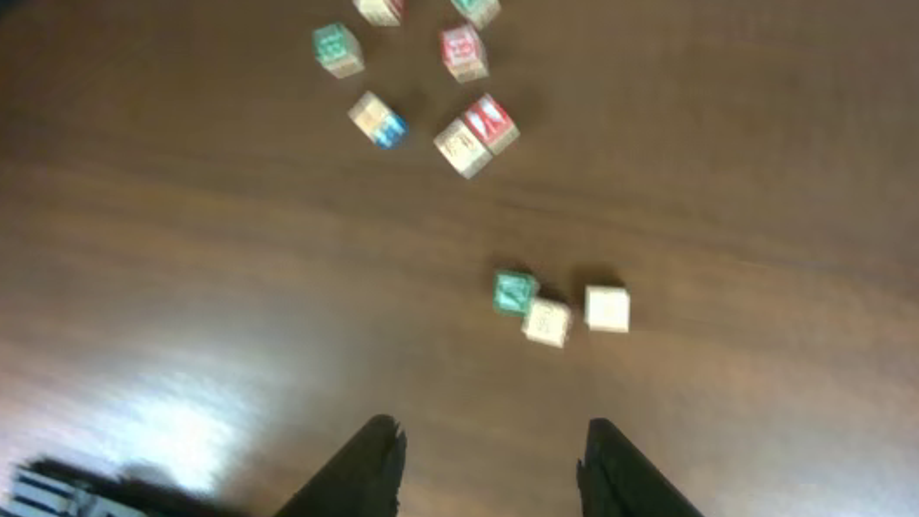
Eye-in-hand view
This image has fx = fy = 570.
Would the hand remain short of the pale outlined cube near [460, 145] following a 0.9 m forward move along its axis?
a. No
b. Yes
=> a.
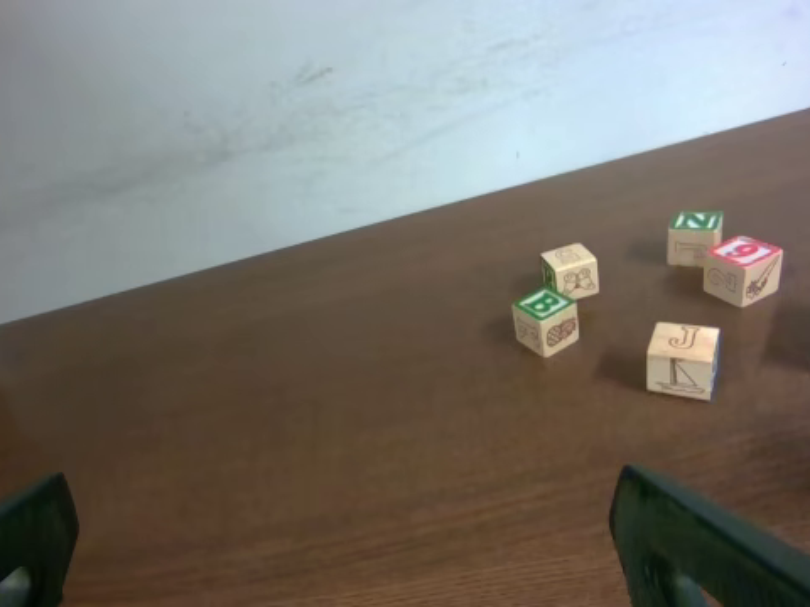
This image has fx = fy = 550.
Would the hand remain short of the pale block near [685, 344] following a 0.08 m forward move along its axis?
a. No
b. Yes
=> b.
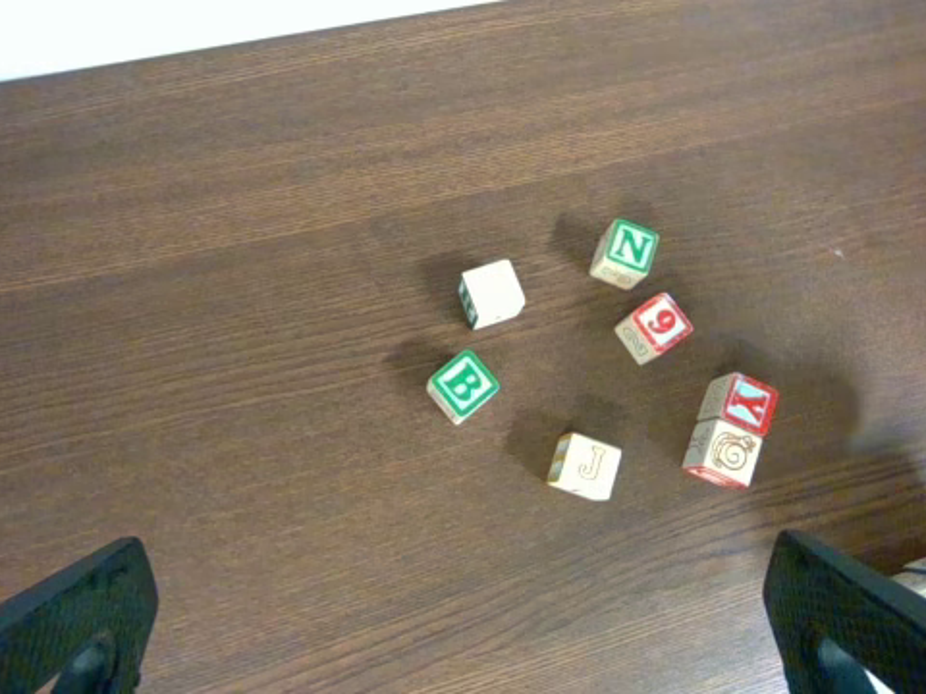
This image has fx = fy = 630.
Would the hand remain short of the pale block near [490, 292] following a 0.4 m forward move along its axis?
a. No
b. Yes
=> a.
